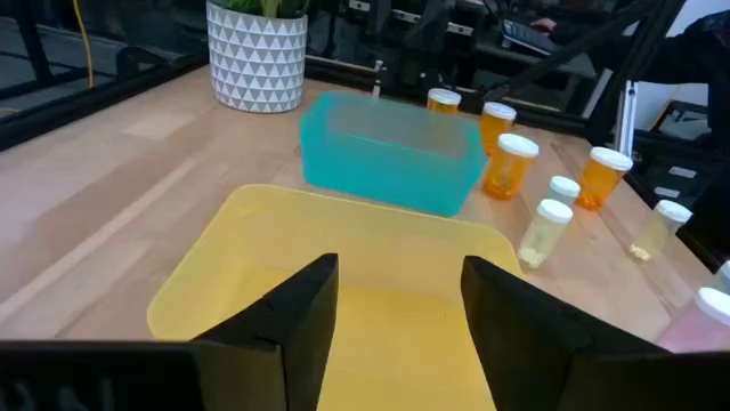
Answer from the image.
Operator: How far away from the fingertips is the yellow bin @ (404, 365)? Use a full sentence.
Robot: Right now, the yellow bin @ (404, 365) is 0.150 m from the gripper tips.
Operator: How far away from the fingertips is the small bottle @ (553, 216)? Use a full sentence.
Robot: Right now, the small bottle @ (553, 216) is 0.251 m from the gripper tips.
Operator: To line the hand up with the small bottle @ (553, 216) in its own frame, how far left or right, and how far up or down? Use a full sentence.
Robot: The sideways and vertical offset from the gripper's axis to the small bottle @ (553, 216) is 0.147 m right and 0.056 m down.
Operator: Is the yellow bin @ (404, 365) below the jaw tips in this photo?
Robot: Yes.
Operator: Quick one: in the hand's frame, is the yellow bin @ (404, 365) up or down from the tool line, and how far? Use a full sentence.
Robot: The TCP, moving up or down in the gripper's own frame to center on the yellow bin @ (404, 365), needs to go 0.118 m down.
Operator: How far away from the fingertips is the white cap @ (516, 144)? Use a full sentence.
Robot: Right now, the white cap @ (516, 144) is 0.351 m from the gripper tips.
